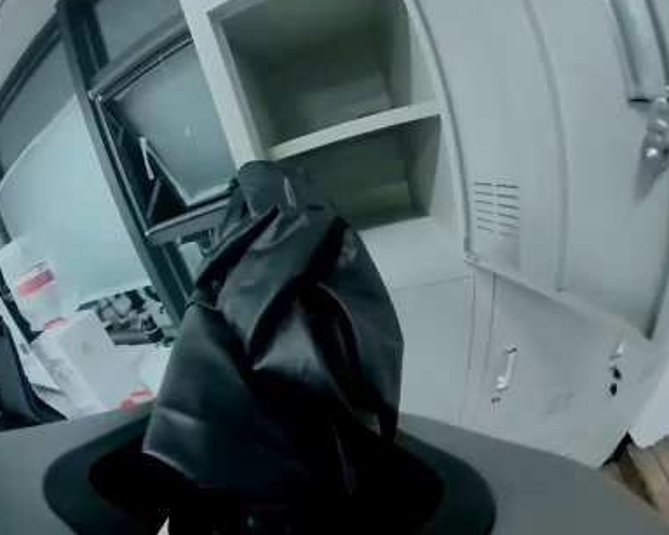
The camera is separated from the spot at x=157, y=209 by 120.0 centimetres.
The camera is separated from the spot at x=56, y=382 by 79.0 centimetres.
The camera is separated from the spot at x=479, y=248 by 34.2 centimetres.
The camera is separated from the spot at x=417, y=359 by 43.3 centimetres.
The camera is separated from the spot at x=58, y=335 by 72.7 centimetres.
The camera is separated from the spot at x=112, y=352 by 99.0 centimetres.
